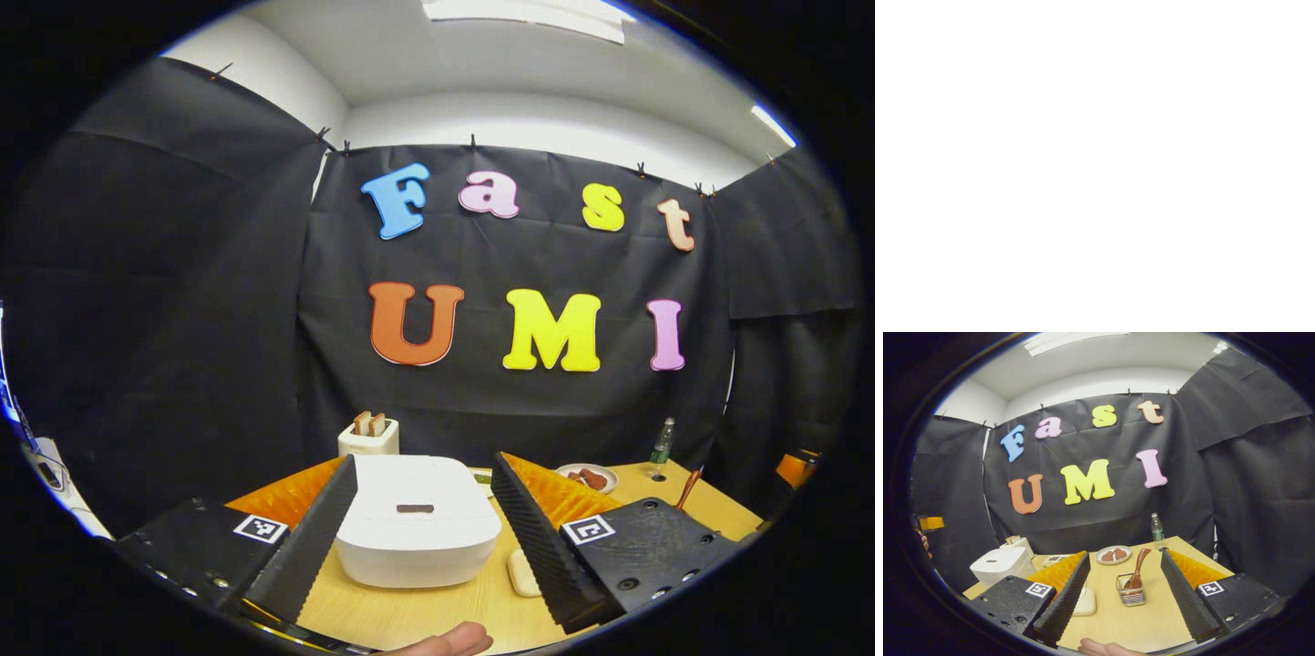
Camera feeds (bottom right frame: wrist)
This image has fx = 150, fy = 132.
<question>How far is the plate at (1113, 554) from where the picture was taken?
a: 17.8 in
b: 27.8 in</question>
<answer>b</answer>
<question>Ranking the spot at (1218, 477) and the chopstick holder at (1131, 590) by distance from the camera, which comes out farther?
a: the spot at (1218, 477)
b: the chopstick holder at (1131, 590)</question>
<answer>a</answer>
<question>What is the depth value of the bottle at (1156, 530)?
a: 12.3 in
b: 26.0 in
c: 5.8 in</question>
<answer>b</answer>
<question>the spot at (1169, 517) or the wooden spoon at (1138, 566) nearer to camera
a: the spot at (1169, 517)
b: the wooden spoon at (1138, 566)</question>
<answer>b</answer>
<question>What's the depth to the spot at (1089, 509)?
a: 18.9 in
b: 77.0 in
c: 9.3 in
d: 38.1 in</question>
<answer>d</answer>
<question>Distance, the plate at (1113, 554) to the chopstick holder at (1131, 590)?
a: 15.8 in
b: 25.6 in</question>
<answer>a</answer>
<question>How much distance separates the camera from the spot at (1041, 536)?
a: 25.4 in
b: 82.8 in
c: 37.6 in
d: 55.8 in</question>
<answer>c</answer>
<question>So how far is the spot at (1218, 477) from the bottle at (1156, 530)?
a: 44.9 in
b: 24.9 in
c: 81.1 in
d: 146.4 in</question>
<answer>b</answer>
